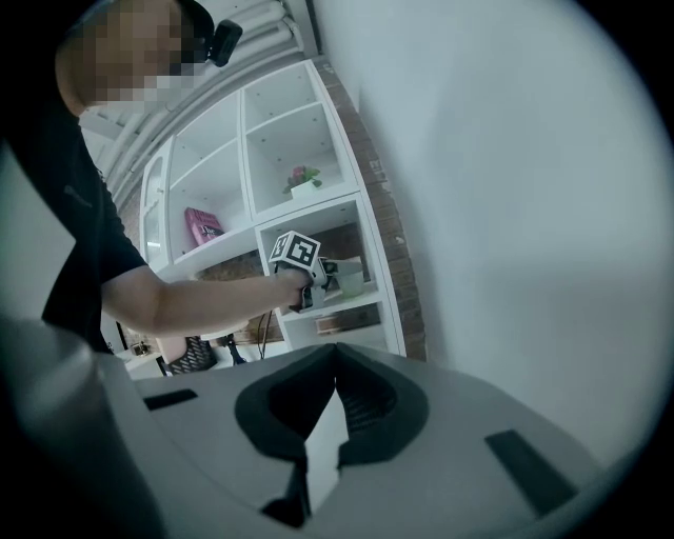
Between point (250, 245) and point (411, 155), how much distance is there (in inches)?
23.78

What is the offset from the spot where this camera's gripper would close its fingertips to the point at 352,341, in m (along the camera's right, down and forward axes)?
(0.064, 0.234, 0.474)

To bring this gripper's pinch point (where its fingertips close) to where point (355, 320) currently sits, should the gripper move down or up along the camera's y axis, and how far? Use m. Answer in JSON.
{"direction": "down", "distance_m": 0.179}

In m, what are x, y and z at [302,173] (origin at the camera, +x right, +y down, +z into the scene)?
(-0.104, -0.281, 0.427)

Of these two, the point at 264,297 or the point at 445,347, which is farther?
the point at 445,347

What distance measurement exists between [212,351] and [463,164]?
1173 mm

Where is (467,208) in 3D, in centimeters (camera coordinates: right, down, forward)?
(23.1, -10.5, 22.8)

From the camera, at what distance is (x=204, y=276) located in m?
0.748

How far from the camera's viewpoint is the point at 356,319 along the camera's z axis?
673mm

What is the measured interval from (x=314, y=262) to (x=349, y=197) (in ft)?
0.571

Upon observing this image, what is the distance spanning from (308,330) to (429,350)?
0.552 metres

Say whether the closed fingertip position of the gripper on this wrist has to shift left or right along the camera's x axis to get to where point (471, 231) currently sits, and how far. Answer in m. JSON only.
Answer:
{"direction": "right", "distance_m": 0.248}

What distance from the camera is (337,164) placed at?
568mm

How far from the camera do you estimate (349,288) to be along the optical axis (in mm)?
399

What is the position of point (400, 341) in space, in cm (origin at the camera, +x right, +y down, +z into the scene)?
(15.2, 17.9, 34.9)

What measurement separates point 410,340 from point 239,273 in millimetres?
880

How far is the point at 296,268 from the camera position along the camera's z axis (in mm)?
310

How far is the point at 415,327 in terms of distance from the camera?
0.650 meters

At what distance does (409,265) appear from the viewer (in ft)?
2.109

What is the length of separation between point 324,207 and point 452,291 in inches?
14.83

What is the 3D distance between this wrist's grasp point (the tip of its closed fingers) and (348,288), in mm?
295

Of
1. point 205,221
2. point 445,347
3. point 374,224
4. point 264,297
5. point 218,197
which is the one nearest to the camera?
point 264,297

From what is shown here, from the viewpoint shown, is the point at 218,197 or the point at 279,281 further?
the point at 218,197

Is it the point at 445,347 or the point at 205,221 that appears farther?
the point at 205,221

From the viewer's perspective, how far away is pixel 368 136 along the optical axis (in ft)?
2.068

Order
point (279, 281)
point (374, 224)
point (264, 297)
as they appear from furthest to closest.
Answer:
point (374, 224), point (279, 281), point (264, 297)

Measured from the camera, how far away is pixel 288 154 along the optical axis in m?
0.525
